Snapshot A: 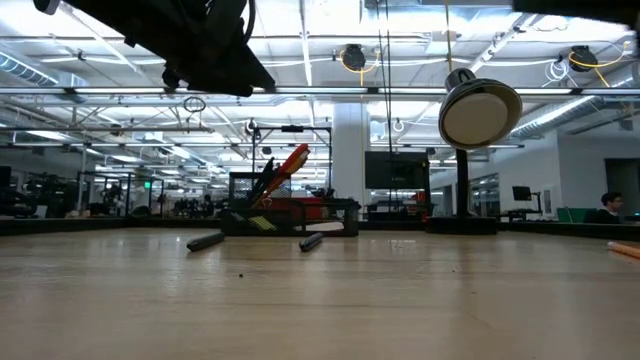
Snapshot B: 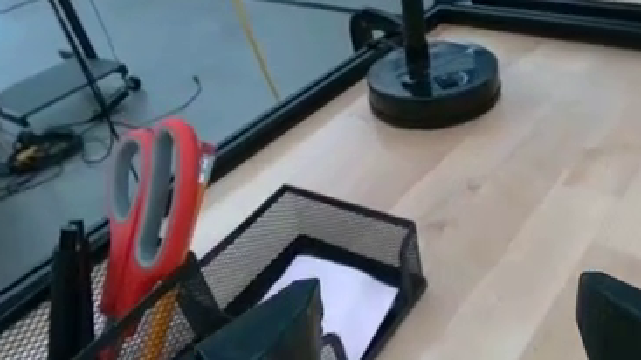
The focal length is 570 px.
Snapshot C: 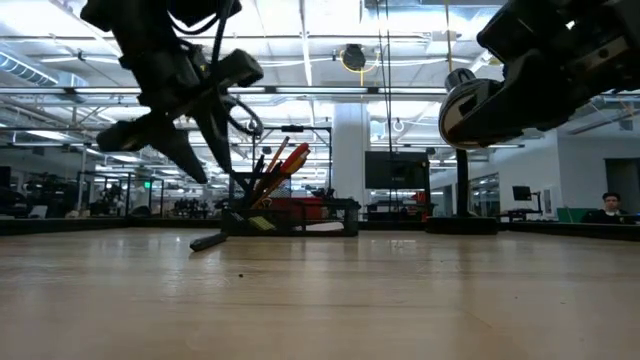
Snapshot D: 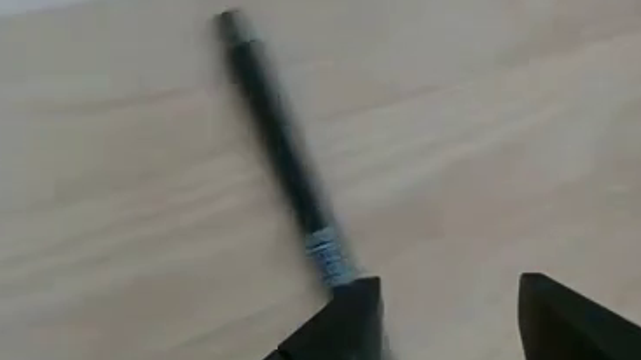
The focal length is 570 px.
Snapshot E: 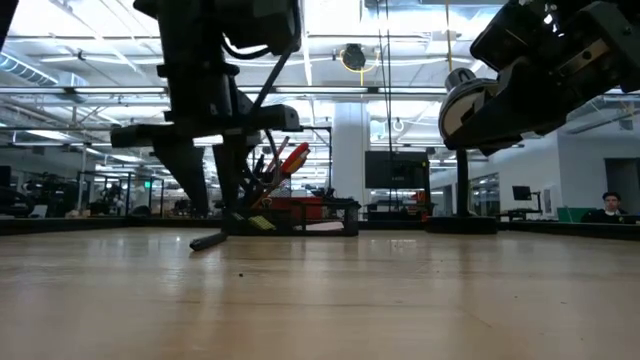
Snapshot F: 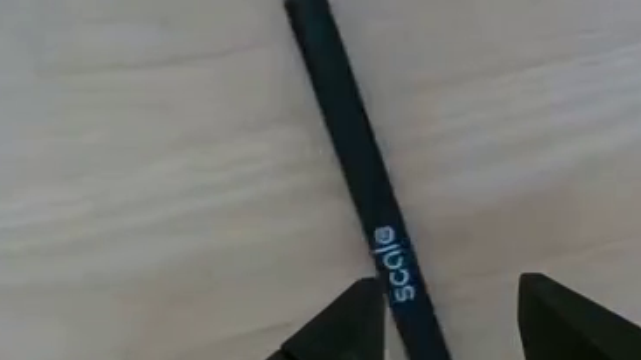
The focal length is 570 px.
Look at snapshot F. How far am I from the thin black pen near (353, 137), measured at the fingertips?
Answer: Measured at the fingertips, my distance to the thin black pen near (353, 137) is 4.5 centimeters.
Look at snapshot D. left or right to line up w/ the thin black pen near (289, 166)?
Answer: Relative to the gripper, the thin black pen near (289, 166) is on the left.
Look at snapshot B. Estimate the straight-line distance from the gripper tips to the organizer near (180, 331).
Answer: The gap between the jaw tips and the organizer near (180, 331) is about 20.1 centimeters.
